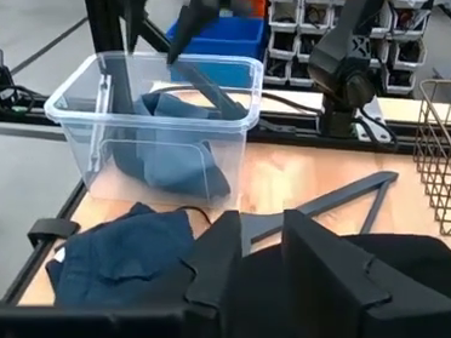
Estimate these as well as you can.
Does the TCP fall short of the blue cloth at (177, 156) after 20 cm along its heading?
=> Yep.
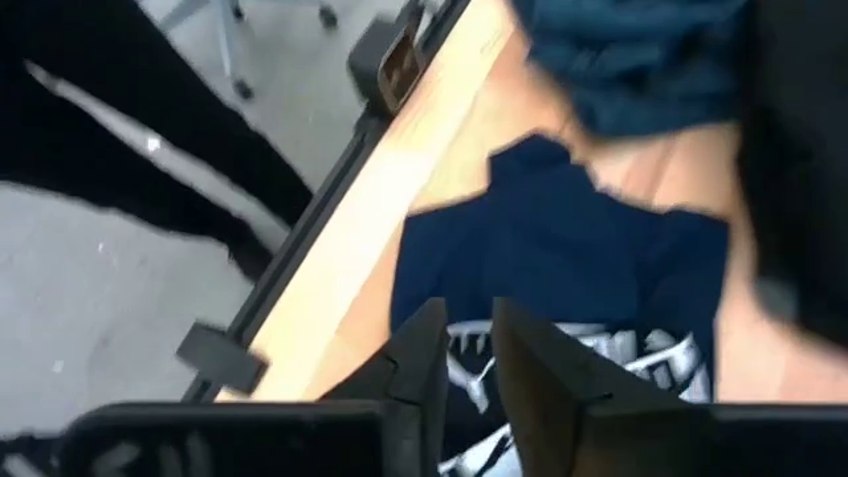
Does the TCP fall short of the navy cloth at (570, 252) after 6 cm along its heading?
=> Yep.
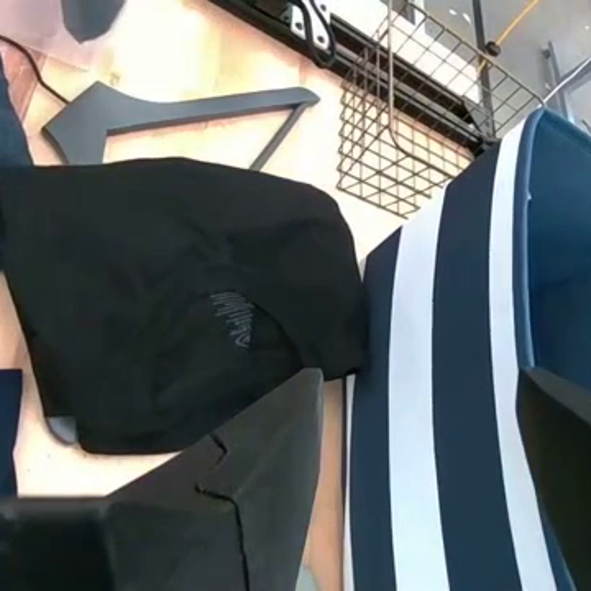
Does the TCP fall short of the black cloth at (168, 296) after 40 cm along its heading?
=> Nope.
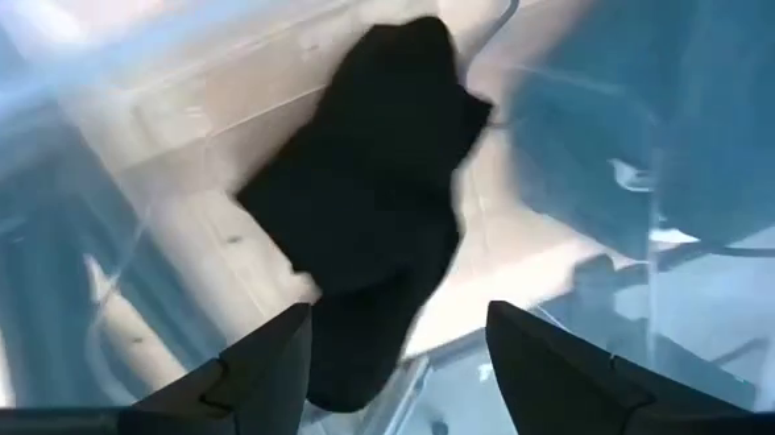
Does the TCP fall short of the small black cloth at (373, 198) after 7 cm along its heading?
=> Yep.
